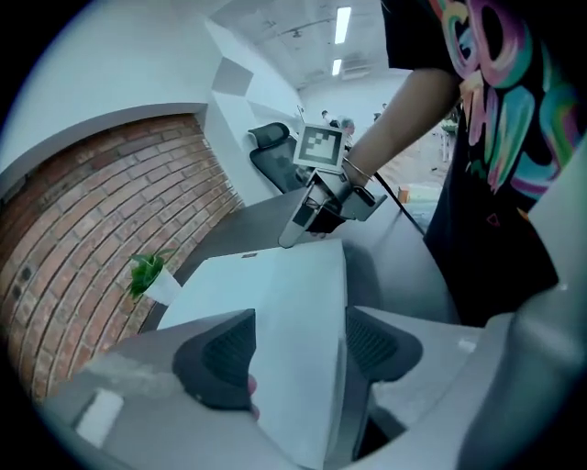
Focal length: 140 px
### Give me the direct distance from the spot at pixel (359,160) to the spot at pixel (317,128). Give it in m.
0.078 meters.

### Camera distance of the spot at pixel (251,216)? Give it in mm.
586 millimeters.

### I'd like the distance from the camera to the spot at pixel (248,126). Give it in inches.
30.0 inches.

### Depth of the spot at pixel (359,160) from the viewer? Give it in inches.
7.2 inches.

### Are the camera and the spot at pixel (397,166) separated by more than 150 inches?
Nope.

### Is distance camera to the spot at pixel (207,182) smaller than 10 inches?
Nope.

